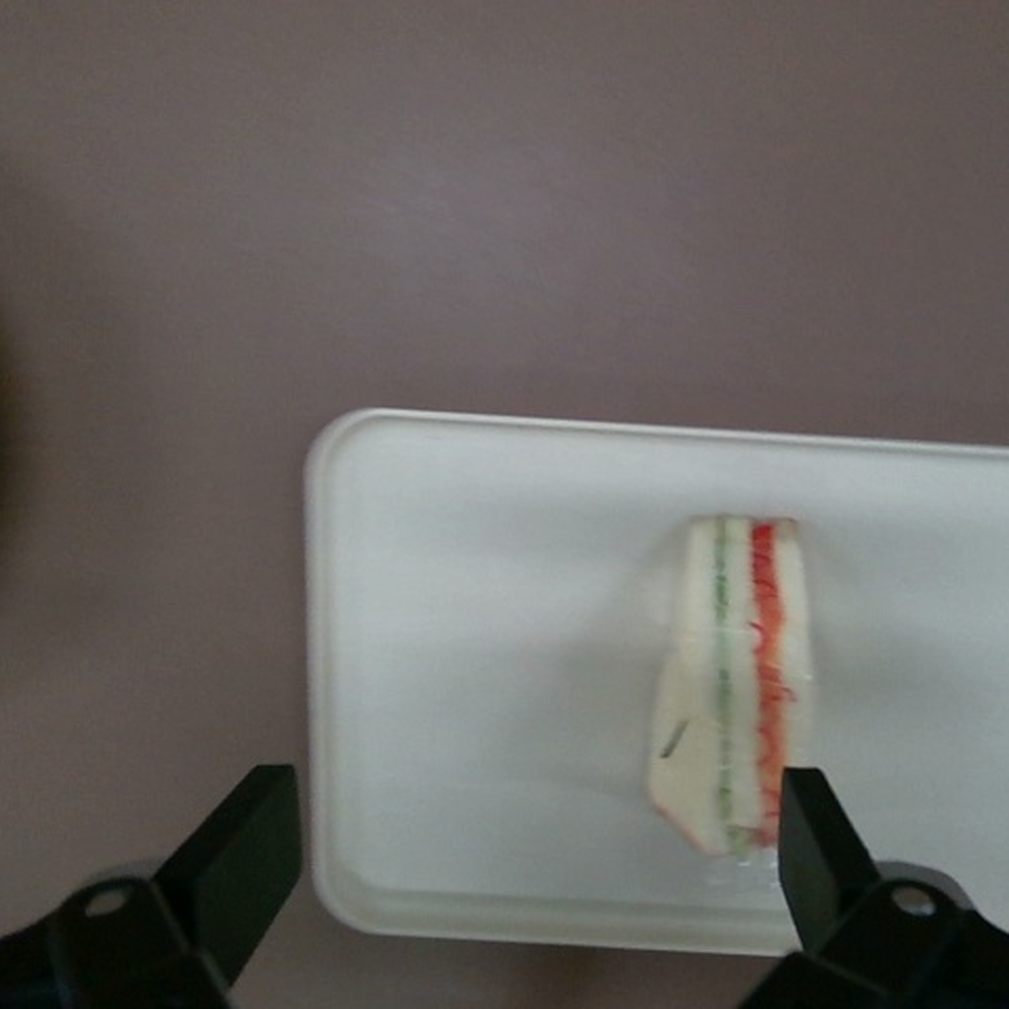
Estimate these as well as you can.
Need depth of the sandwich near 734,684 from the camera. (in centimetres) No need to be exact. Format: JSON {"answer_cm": 33}
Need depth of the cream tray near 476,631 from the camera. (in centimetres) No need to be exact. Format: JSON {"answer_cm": 39}
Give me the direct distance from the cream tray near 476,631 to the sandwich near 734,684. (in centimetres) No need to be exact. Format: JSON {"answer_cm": 13}
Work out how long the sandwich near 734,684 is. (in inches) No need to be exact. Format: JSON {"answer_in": 6}
